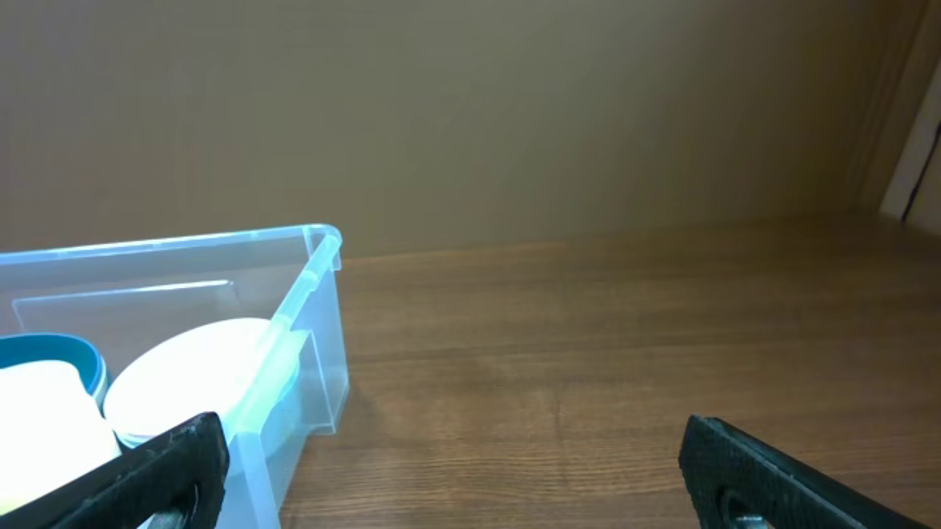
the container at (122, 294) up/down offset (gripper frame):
11 cm down
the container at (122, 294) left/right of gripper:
left
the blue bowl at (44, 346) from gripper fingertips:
43 cm
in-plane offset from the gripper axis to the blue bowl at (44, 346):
33 cm left and 14 cm down
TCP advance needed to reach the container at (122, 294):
27 cm
